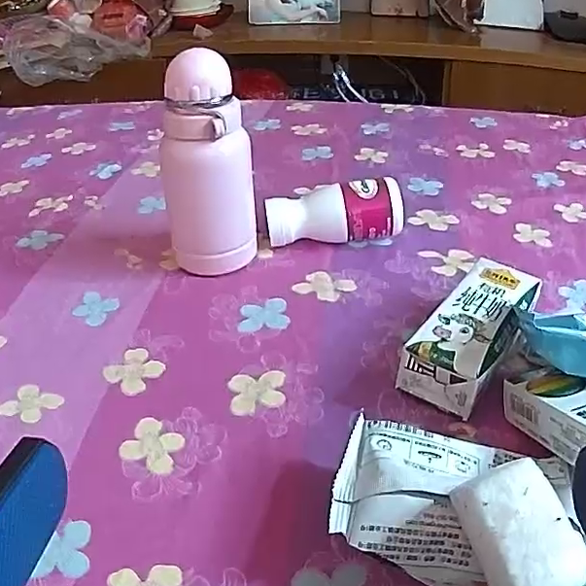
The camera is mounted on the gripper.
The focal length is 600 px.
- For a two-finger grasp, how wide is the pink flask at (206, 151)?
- 64 mm
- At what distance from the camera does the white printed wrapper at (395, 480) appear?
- 248 mm
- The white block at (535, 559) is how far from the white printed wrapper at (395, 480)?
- 75 mm
